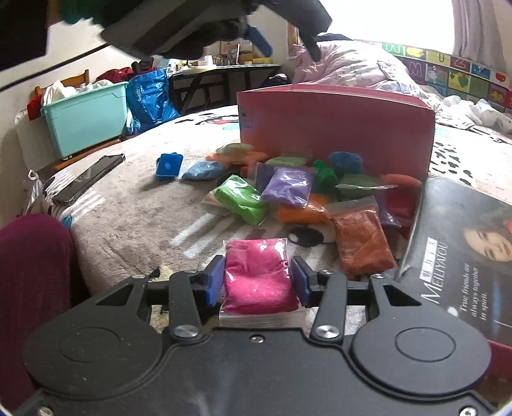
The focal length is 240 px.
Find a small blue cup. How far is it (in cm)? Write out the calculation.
Pixel: (169, 166)
Edge pixels: (167, 180), (170, 153)
Apparent size = √((170 - 167)² + (180 - 153)²) = 27 px
Real size ≈ 3.7 cm
Depth = focal length · real size / apparent size = 240 · 3.7 / 27 = 32.9 cm
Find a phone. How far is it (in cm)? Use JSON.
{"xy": [88, 178], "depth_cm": 34.9}
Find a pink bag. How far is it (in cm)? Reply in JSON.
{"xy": [261, 275], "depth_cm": 11.9}
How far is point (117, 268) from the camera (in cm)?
18.3
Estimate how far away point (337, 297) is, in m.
0.073
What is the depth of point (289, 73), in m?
1.737
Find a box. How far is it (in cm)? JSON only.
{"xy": [336, 125], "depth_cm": 26.3}
